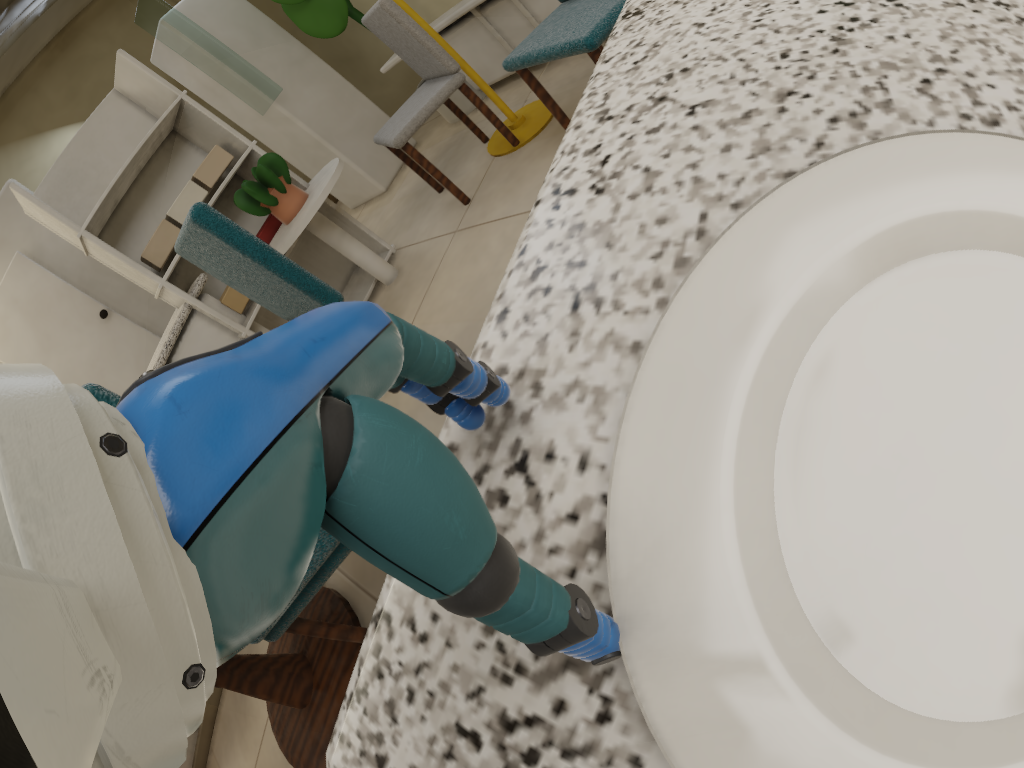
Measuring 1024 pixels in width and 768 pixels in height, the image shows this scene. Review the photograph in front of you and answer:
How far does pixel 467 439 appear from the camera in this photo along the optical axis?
0.24 metres

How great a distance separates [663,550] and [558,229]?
19.6 cm

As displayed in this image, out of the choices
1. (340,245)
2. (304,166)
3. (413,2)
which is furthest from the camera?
(304,166)

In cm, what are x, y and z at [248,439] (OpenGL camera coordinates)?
(-3.9, -0.8, -6.1)

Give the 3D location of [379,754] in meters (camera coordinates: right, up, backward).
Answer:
(-0.066, -0.186, -0.176)

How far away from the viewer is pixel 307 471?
0.07 meters

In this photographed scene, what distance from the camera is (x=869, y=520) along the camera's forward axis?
10.5 centimetres

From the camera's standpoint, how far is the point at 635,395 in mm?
163

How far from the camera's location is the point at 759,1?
24.5 cm

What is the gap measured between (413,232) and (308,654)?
204.0cm

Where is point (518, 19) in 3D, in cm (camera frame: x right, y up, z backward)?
(3.7, 206.0, -208.4)

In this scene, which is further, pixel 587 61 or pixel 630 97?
pixel 587 61

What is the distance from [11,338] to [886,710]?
3.53 meters

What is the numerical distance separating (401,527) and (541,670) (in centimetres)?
11.3

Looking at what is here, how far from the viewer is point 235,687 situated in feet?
3.56

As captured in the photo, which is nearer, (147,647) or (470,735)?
(147,647)

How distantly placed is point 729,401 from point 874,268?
0.251 feet

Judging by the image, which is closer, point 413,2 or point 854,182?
point 854,182

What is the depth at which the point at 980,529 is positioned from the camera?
79 millimetres

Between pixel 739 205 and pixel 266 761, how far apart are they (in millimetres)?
2309

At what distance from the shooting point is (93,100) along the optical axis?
7.186ft

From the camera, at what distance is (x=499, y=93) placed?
265.1cm

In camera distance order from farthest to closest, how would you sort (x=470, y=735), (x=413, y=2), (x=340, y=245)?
(x=413, y=2) → (x=340, y=245) → (x=470, y=735)
